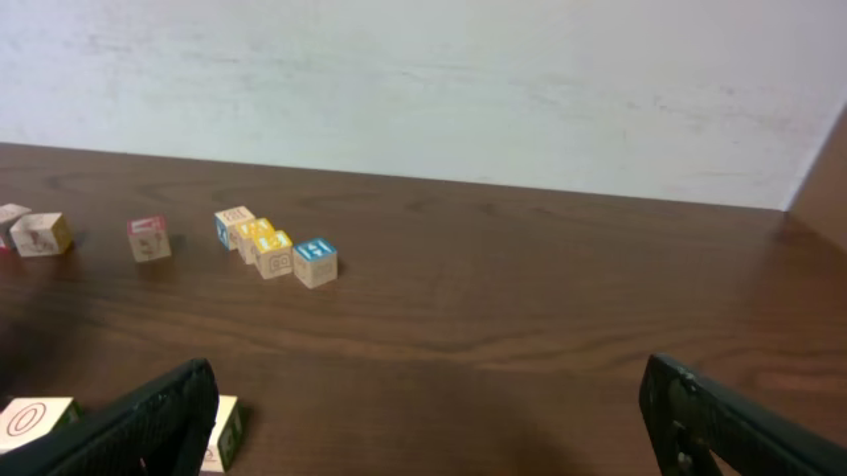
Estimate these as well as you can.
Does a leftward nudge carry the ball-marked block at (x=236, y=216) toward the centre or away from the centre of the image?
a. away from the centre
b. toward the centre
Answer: a
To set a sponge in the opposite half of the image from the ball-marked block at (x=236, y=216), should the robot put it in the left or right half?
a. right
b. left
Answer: a
